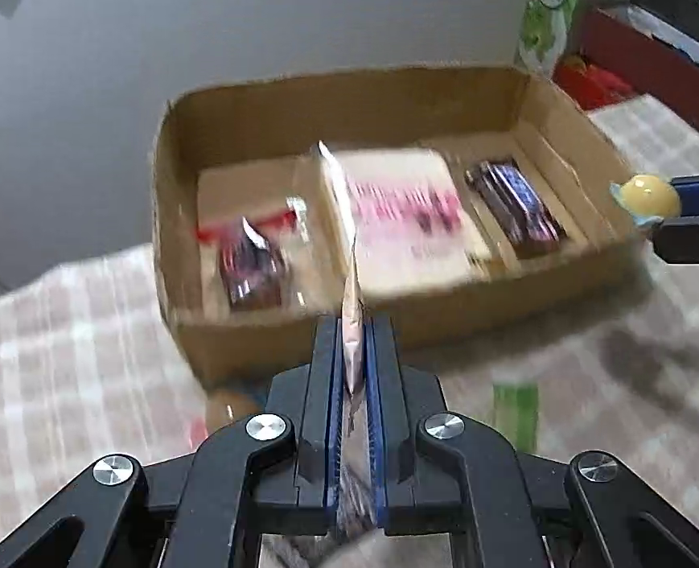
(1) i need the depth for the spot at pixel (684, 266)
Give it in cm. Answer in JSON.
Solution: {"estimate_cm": 29}
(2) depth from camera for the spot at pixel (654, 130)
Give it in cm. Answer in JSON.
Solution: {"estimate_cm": 39}
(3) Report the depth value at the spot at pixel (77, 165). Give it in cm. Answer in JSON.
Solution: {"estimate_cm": 63}
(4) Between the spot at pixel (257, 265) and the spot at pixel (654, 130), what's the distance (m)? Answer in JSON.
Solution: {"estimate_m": 0.39}
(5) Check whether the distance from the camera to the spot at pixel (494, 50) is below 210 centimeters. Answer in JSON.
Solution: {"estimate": true}
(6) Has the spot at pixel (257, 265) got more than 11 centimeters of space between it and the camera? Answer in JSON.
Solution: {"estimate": true}
